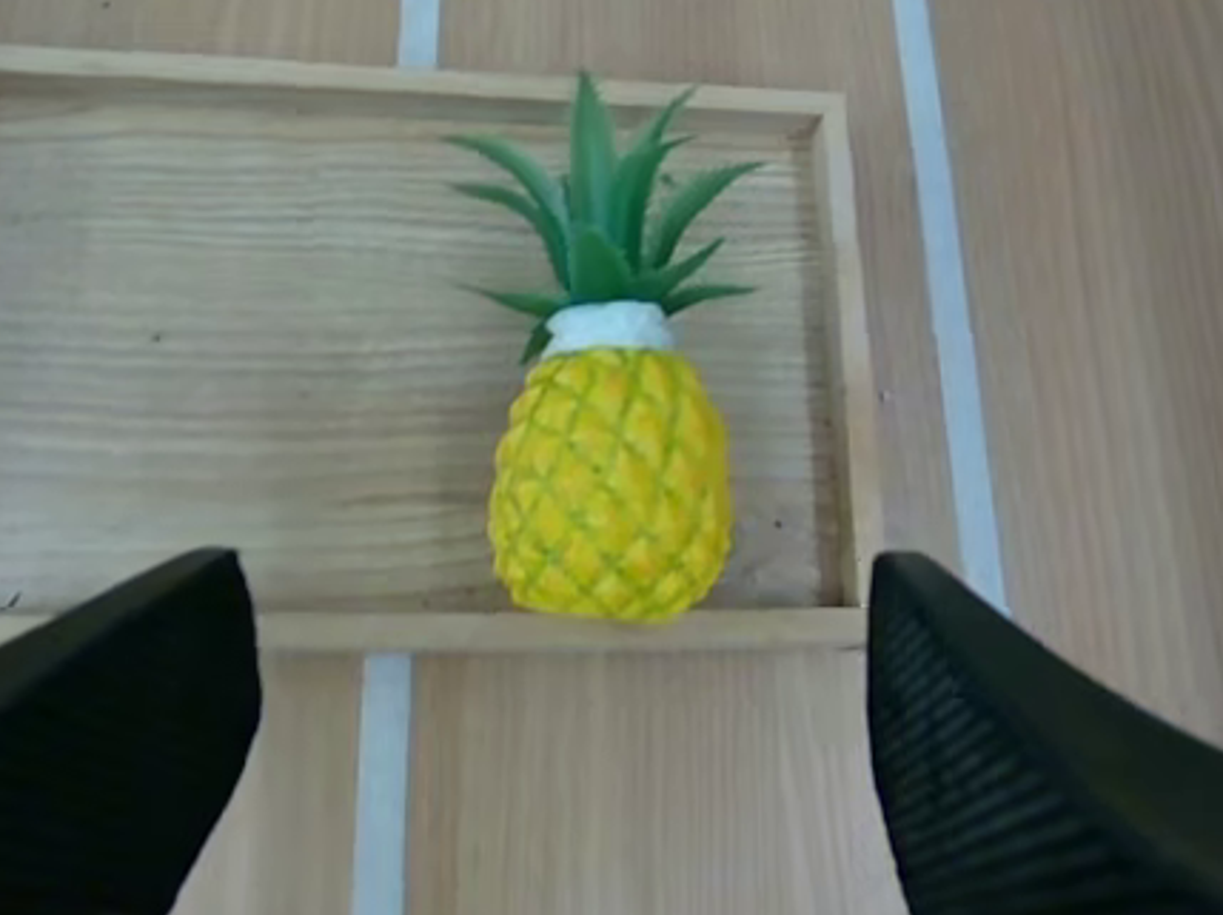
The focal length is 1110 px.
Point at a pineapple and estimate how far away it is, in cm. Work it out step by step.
Pixel: (611, 517)
Endpoints: (573, 613), (608, 116)
Span in the image = √((608 − 573)² + (613 − 116)²) = 498 px
Real span ≈ 11.7 cm
Distance from the camera = focal length × real span / span in the image = 1110 × 11.7 / 498 = 26.1 cm
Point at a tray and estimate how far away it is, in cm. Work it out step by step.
Pixel: (169, 323)
Endpoints: (329, 66), (329, 648)
Span in the image = 648 − 66 = 582 px
Real span ≈ 15.7 cm
Distance from the camera = focal length × real span / span in the image = 1110 × 15.7 / 582 = 29.9 cm
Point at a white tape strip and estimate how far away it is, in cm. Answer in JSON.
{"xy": [979, 543], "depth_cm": 31.7}
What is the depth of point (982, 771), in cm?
8.2
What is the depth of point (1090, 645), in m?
0.31
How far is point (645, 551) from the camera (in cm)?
24.0
